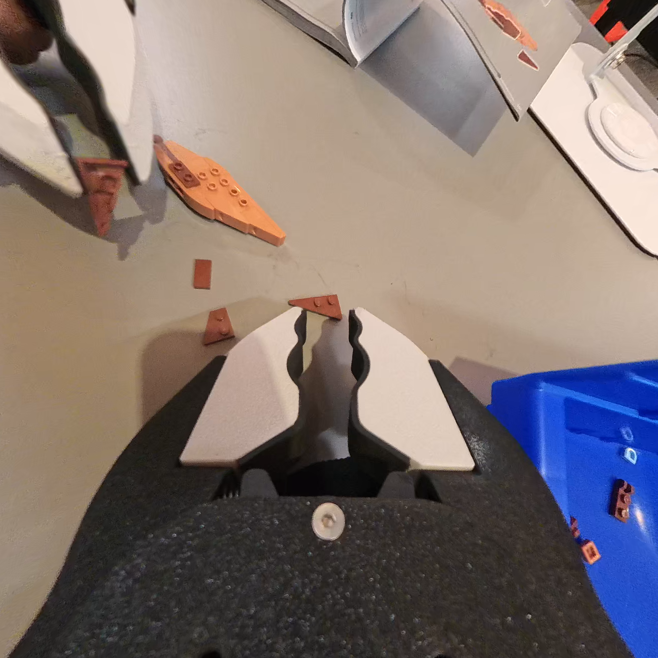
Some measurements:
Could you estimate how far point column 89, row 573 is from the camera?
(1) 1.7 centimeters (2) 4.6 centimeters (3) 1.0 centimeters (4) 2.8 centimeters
(2)
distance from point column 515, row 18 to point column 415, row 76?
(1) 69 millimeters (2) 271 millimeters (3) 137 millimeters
(1)
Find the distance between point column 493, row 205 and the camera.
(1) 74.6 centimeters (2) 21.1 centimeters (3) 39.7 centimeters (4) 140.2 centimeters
(2)
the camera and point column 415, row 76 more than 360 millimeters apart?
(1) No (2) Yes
(1)
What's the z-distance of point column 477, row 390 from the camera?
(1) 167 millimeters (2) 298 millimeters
(1)
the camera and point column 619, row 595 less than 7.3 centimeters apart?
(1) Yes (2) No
(2)
